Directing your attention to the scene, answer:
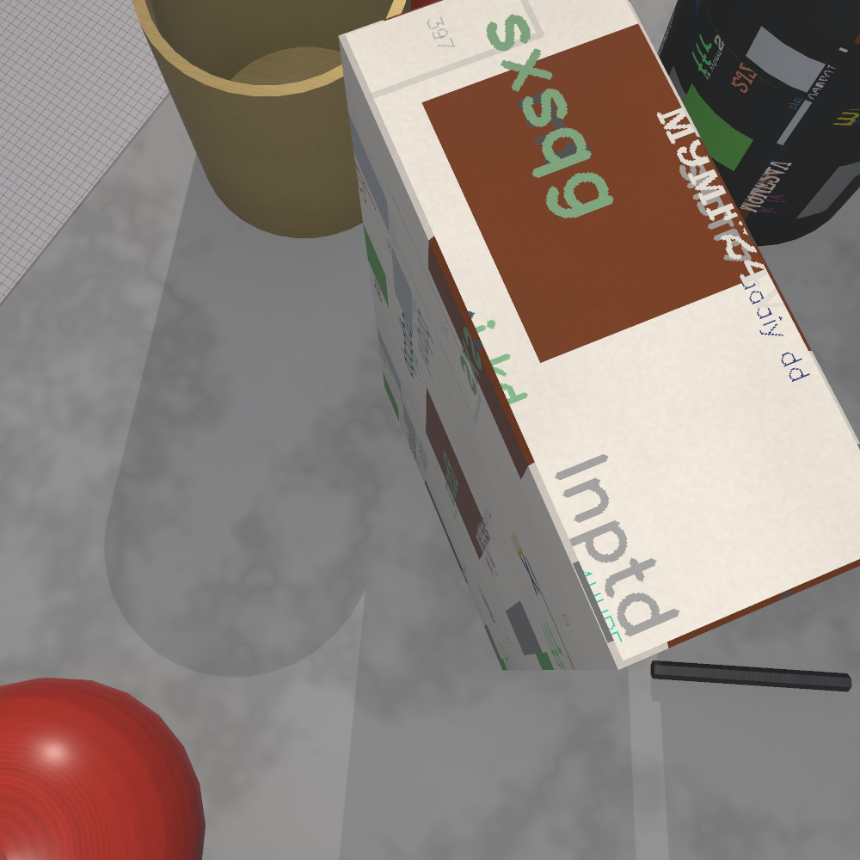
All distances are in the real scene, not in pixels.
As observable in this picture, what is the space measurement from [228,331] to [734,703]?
18.6 cm

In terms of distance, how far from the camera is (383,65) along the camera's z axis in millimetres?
136

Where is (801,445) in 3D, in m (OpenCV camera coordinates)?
(0.046, 0.002, 0.124)

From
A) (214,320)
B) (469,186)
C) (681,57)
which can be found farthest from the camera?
(214,320)

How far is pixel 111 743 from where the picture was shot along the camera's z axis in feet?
0.76

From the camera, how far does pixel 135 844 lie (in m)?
0.22

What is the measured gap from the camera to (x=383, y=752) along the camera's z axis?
28.4 centimetres

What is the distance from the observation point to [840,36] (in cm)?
21.5

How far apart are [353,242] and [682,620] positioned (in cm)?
22.4

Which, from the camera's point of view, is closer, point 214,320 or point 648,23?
point 214,320

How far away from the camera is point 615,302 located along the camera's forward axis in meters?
0.13

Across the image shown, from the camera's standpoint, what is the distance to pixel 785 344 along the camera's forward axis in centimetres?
12.7

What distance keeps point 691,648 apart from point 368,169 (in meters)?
0.19

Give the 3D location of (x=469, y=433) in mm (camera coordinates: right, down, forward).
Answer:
(6, 1, 165)

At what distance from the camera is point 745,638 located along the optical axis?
0.959ft

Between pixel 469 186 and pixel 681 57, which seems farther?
pixel 681 57

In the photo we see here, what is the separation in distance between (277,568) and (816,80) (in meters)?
0.19

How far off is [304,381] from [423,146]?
0.596 ft

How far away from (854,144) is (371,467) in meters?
0.16

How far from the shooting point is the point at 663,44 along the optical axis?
284 millimetres

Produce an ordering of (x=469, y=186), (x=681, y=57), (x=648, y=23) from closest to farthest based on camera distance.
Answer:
(x=469, y=186)
(x=681, y=57)
(x=648, y=23)

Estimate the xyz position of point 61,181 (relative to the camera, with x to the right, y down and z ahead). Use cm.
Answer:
(-40.9, -27.7, 112.2)
